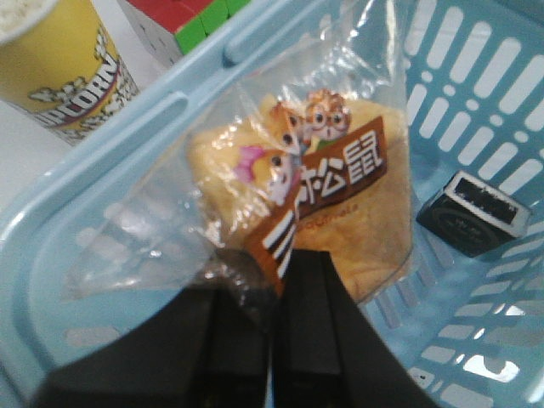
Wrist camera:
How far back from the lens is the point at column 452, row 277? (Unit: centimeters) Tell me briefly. 33.2 centimeters or so.
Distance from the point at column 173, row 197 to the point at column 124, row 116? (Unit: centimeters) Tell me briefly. About 10.0 centimeters apart.
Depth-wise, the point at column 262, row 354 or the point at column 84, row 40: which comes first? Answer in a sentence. The point at column 262, row 354 is the nearer one.
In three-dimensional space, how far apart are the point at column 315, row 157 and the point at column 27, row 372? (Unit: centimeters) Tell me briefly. Around 14.0 centimeters, point to point.
